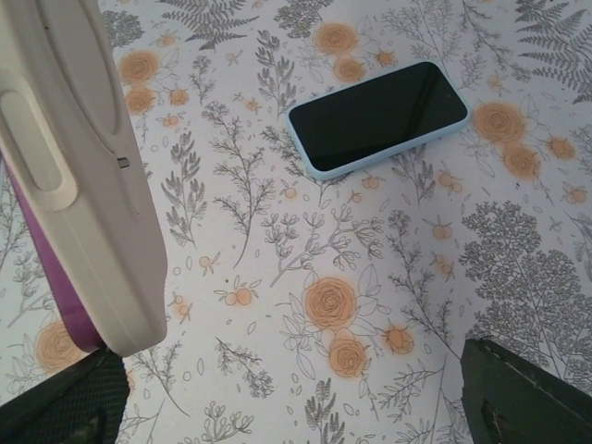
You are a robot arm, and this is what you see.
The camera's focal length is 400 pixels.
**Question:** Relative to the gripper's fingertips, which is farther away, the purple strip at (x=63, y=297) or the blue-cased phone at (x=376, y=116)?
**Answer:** the blue-cased phone

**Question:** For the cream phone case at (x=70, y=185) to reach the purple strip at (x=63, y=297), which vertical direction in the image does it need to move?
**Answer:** down

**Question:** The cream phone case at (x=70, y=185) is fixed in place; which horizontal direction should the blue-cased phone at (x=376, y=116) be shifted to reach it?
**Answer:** left

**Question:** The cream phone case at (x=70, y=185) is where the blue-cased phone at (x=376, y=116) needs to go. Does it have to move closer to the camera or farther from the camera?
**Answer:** closer

